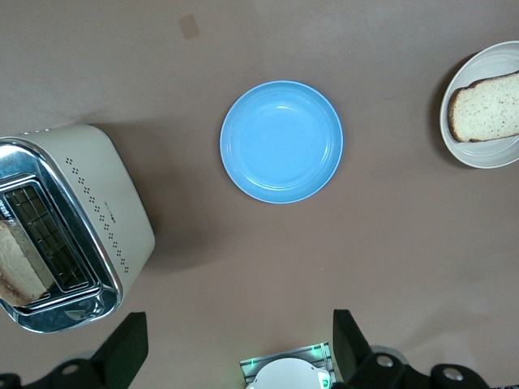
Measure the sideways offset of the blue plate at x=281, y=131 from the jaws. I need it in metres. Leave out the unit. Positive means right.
0.042
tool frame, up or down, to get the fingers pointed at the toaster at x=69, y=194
up
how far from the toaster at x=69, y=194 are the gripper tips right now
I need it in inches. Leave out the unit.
11.5
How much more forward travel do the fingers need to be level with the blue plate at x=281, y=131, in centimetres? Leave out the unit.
36.4
